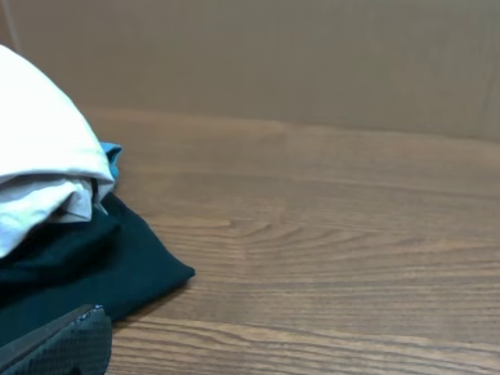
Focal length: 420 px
Operator: Along the gripper's pointing direction, how far is the fingertip plane from the white garment at (3, 161)? Roughly is fine. Write numbers in words.
Robot: fifteen centimetres
Operator: Along the approach vector, what's the offset from the TCP to the black garment at (99, 262)? Roughly is fine. Write numbers in words.
Robot: seventeen centimetres
Operator: Is the white garment at (3, 161) on the gripper's right or left side?
Robot: left
Operator: The black garment at (99, 262), relative to the gripper: left side or right side?
Robot: left
